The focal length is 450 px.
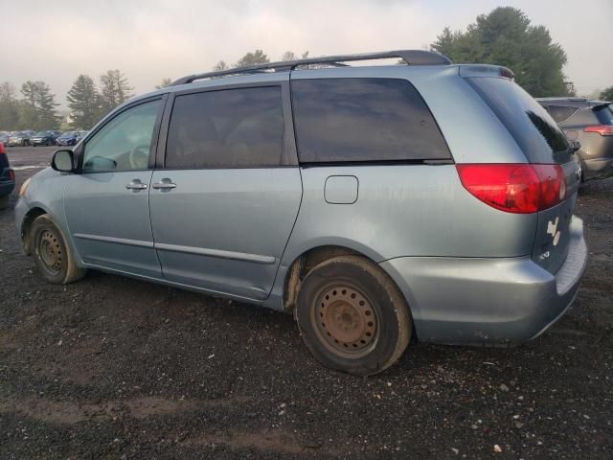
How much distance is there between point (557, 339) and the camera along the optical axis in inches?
117

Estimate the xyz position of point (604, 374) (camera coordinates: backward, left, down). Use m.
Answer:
(-2.59, -1.71, 0.83)

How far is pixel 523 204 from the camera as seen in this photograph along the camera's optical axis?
216 centimetres

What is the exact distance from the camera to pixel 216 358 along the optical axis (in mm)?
2947

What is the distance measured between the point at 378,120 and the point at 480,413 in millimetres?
1640

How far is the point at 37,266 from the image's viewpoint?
4.42 meters

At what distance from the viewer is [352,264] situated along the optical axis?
2531 mm

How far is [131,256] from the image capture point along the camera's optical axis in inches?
142

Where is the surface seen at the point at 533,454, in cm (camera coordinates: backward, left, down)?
(-202, -102, 101)

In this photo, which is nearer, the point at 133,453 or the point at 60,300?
the point at 133,453

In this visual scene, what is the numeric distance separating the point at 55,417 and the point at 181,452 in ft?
2.68

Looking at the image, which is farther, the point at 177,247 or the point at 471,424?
the point at 177,247

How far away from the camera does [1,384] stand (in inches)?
108

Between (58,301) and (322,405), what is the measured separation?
9.03ft

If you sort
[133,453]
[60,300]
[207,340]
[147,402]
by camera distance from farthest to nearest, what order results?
[60,300], [207,340], [147,402], [133,453]

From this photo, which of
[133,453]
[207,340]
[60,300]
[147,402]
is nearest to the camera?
[133,453]

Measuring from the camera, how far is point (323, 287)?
8.76 feet

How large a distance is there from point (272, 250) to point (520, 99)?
172 cm

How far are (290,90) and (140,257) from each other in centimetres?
178

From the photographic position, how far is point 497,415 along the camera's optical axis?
2.29 metres

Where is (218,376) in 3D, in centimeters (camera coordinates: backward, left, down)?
(-275, 53, 89)

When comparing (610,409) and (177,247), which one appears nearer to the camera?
(610,409)

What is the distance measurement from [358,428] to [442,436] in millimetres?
403
